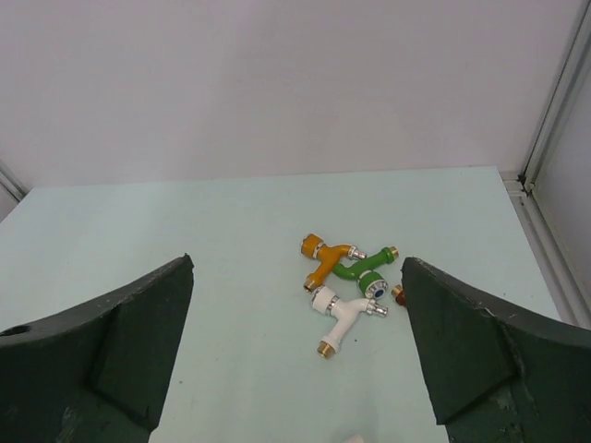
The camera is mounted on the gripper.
The range from the camera to the orange faucet near (325, 259) is 590 mm.
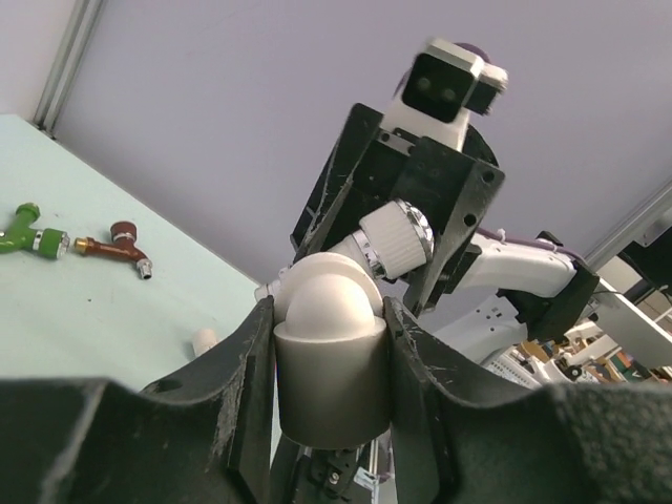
The range from the camera to pixel (361, 398) is 117 mm.
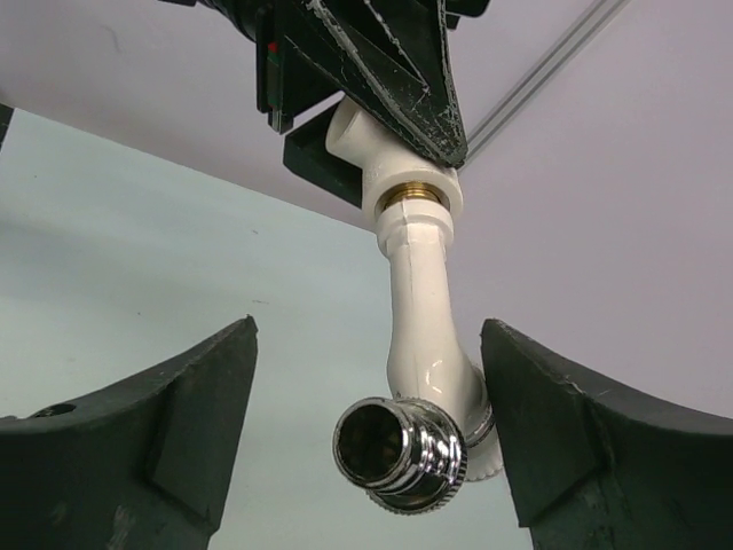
The range from the camera to the chrome spout near (401, 453) is 92 mm.
